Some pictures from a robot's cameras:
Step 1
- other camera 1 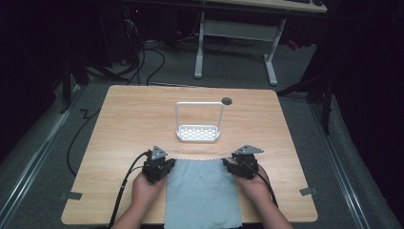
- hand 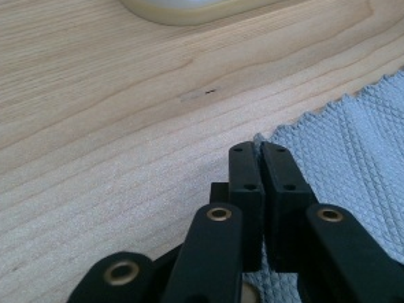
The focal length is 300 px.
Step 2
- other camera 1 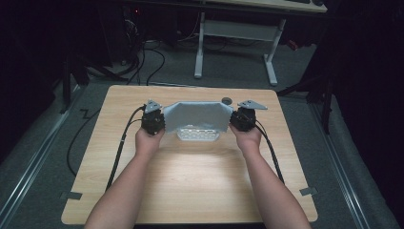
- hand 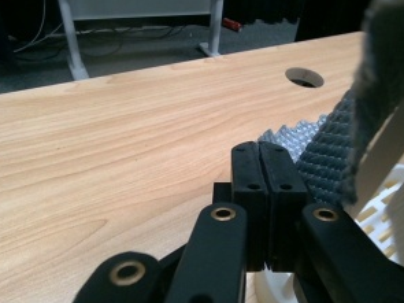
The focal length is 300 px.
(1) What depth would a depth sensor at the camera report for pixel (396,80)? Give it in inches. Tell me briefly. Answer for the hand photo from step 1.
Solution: The depth is 5.9 in.
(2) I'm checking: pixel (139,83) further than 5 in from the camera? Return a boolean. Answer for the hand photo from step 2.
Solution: true
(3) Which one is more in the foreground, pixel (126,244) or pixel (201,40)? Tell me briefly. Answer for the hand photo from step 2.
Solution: Closer: pixel (126,244)
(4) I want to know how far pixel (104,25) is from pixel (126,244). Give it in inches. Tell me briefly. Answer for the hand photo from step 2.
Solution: It's about 74.0 in.
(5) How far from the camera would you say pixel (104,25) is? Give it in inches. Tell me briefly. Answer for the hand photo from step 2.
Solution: About 71.1 in from the camera.
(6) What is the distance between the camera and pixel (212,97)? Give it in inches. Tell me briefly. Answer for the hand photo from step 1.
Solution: Roughly 5.4 in from the viewpoint.
